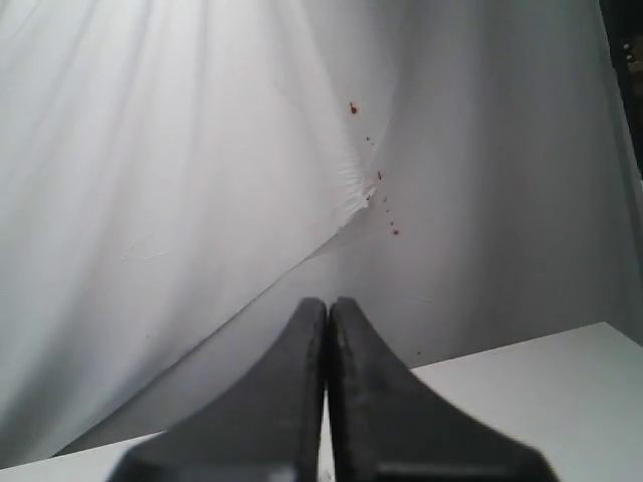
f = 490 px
how far the surface at (365, 415) from the surface at (602, 367)
Don't use digits.
Sixty-three centimetres.
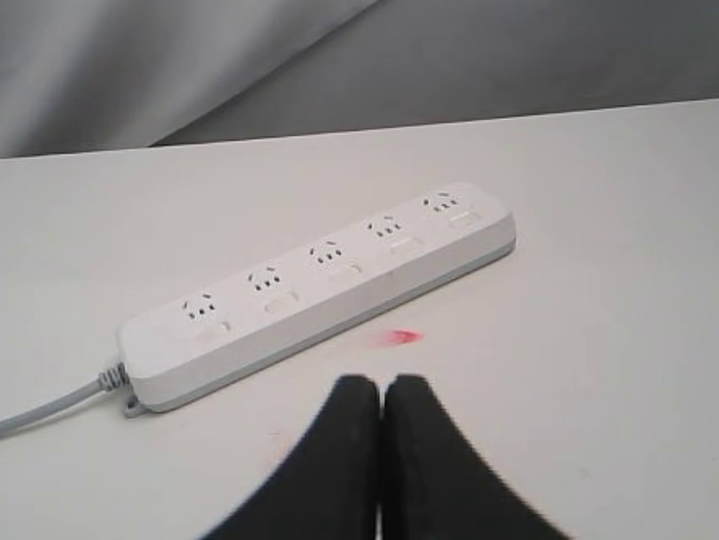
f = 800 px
how far the surface at (711, 17) from the surface at (125, 414)
Don't use digits.
Seventy-two centimetres.
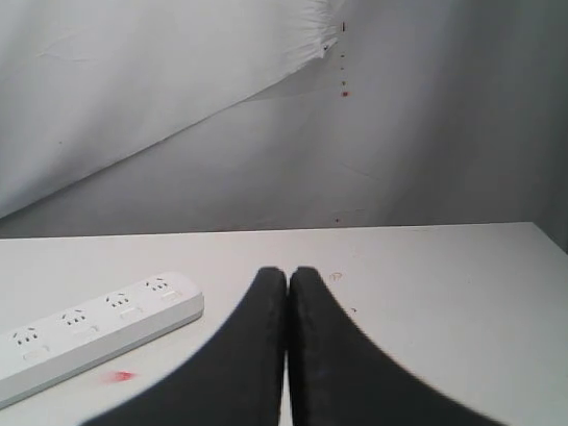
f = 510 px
how far the surface at (178, 380) from the surface at (231, 40)
Don't use digits.
Eighty-six centimetres.
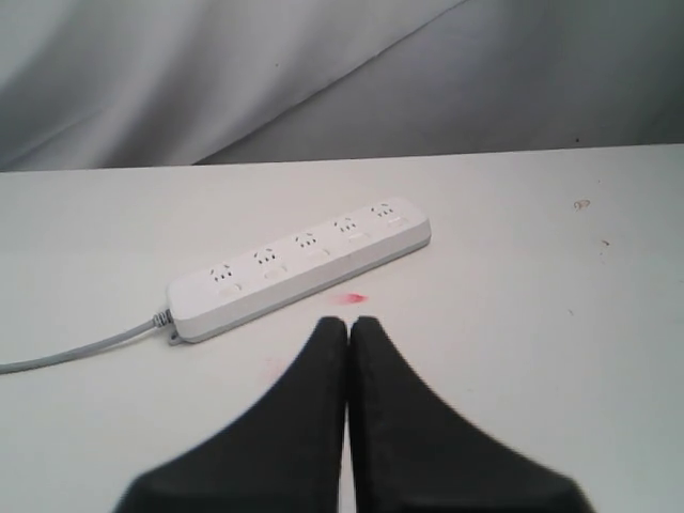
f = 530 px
how far the surface at (609, 345) from the surface at (159, 60)
Don't use digits.
Ninety centimetres.
